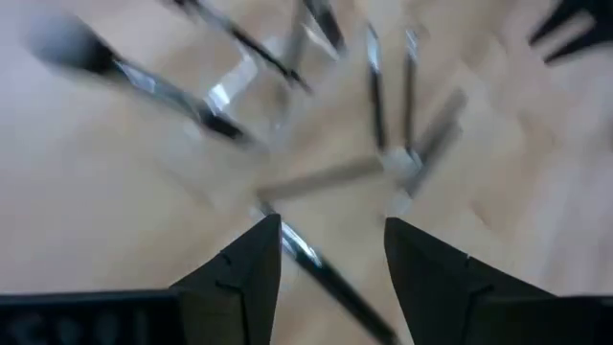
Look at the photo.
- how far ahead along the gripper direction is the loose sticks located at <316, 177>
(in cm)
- Close to 12.9 cm.
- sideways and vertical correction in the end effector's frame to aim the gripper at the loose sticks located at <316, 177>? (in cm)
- You'd move 0.5 cm to the left and 2.8 cm down.
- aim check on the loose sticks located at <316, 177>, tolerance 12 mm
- no
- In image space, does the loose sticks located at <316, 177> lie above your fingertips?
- Yes.
